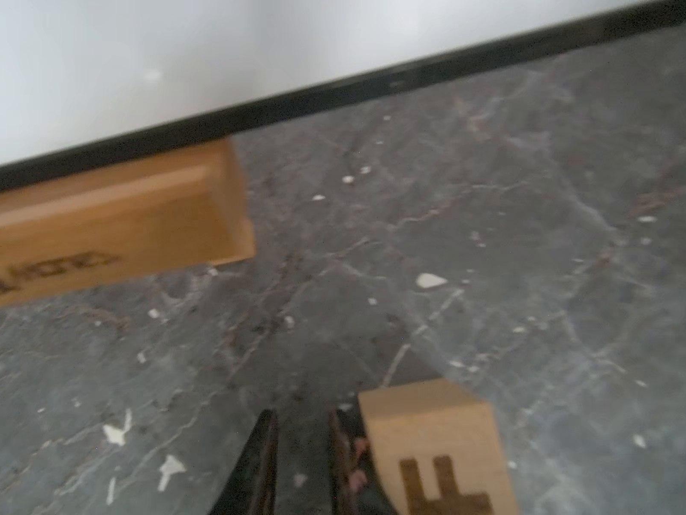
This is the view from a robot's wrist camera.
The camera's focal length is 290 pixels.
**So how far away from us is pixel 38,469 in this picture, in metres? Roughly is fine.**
0.09 metres, roughly.

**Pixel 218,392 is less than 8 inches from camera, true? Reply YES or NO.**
YES.

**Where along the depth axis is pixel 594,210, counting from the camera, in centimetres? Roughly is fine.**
11 centimetres, roughly.

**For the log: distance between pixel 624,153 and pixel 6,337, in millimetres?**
My estimate is 245 millimetres.

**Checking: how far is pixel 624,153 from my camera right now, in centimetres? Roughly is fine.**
12 centimetres, roughly.

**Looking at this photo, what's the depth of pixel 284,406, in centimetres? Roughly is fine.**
10 centimetres from the camera.

